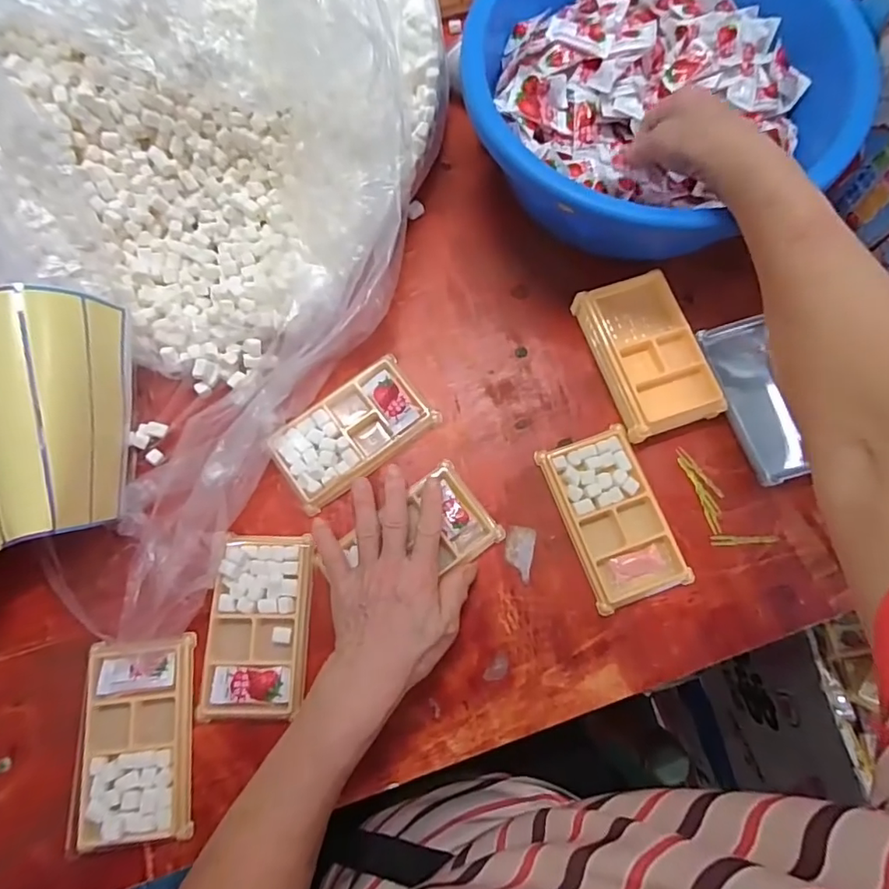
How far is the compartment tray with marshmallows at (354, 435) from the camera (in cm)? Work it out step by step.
Opposite edges: (287, 481), (411, 386)
Physical span ~ 13.3 cm
Apparent span = sqrt((411 - 287)**2 + (481 - 386)**2) = 156 px
Focal length ~ 530 px
Distance = focal length * physical span / apparent span = 530 * 13.3 / 156 = 45.2 cm
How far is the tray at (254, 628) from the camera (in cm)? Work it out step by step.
Opposite edges: (261, 536), (249, 719)
Physical span ~ 14.3 cm
Apparent span = sqrt((261 - 249)**2 + (719 - 536)**2) = 183 px
Distance = focal length * physical span / apparent span = 530 * 14.3 / 183 = 41.4 cm
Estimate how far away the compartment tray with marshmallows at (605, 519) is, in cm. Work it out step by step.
Opposite edges: (585, 438), (650, 597)
Physical span ~ 14.0 cm
Apparent span = sqrt((650 - 585)**2 + (597 - 438)**2) = 172 px
Distance = focal length * physical span / apparent span = 530 * 14.0 / 172 = 43.1 cm
